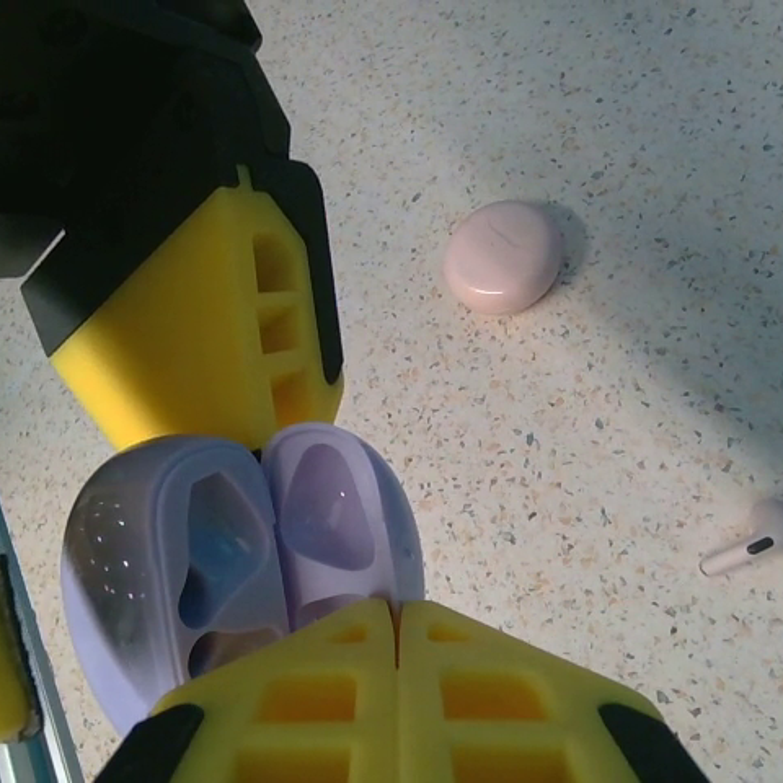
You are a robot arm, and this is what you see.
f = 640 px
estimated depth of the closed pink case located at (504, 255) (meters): 0.26
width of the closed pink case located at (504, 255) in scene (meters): 0.05
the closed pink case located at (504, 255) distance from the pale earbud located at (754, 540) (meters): 0.14
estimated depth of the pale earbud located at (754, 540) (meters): 0.20
